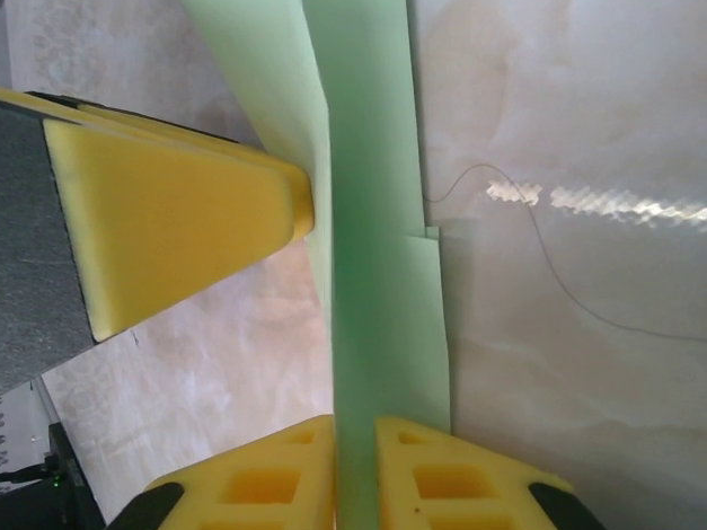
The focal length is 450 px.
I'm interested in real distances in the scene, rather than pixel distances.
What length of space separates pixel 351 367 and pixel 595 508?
0.162 ft

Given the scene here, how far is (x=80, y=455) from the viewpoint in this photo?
0.368 metres

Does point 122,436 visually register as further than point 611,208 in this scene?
Yes

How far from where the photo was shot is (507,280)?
0.241ft

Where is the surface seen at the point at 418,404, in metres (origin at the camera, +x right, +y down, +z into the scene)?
(0.013, 0.027, 0.087)

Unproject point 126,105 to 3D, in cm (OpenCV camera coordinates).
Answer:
(-10.6, -7.5, 20.7)

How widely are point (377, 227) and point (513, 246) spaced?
1.09 inches

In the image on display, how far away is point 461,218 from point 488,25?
0.032 meters

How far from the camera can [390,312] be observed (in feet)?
0.294

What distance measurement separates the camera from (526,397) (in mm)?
73

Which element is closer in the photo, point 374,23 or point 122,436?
point 374,23

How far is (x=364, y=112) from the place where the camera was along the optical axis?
88mm

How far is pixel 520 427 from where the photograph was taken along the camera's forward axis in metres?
0.074

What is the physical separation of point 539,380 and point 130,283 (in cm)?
6.6

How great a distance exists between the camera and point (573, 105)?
64 millimetres

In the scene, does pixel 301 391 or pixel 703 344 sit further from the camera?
pixel 301 391

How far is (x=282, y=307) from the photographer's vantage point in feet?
0.406

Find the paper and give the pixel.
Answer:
(378,275)
